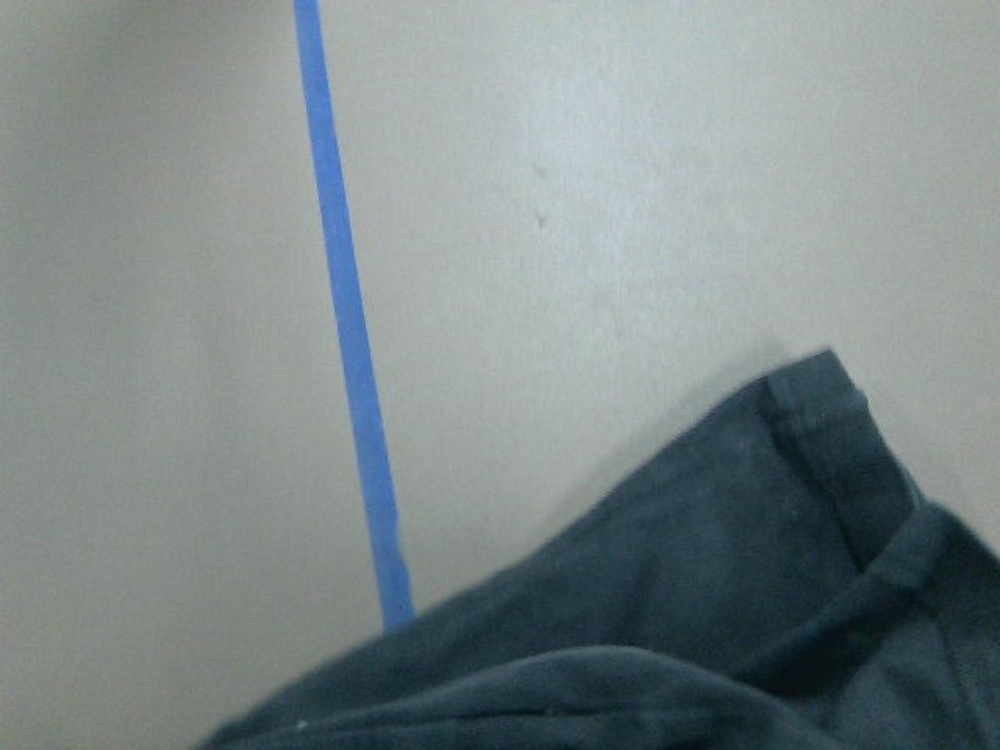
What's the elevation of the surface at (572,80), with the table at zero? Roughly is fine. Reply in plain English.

Its height is 0 cm.

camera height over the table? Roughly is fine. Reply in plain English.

It's 23 cm up.

